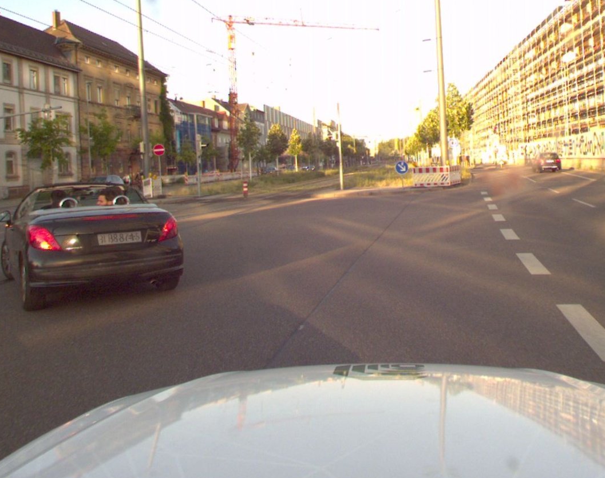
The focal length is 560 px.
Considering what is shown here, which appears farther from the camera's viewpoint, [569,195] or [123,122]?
[123,122]

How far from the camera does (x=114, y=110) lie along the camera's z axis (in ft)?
212

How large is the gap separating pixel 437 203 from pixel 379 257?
9.95 m

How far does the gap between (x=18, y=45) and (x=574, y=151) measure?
164 feet

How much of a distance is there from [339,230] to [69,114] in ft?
168

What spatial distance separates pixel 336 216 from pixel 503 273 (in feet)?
28.6

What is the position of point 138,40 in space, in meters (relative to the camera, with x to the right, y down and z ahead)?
(-8.99, -10.99, 31.10)

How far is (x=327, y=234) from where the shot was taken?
11695mm

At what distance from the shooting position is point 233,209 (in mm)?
19814

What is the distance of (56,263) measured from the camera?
6.15 metres

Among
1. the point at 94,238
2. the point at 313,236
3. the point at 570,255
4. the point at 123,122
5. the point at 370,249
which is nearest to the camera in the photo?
the point at 94,238

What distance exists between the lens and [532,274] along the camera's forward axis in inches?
267

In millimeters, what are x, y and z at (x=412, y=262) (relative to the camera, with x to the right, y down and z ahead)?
(1679, 326, 8196)

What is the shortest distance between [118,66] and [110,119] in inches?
266

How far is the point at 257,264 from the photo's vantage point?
872 cm

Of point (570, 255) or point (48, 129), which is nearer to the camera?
point (570, 255)

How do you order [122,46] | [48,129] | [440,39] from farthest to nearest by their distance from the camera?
[122,46] > [48,129] > [440,39]

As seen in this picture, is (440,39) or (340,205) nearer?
(340,205)

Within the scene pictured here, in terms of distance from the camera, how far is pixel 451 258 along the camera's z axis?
8220mm

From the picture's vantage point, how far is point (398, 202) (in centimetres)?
1920

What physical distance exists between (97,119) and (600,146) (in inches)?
1958

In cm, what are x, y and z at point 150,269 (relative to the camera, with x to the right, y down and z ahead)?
(-162, 30, 653)

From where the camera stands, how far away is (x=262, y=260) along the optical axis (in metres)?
9.06
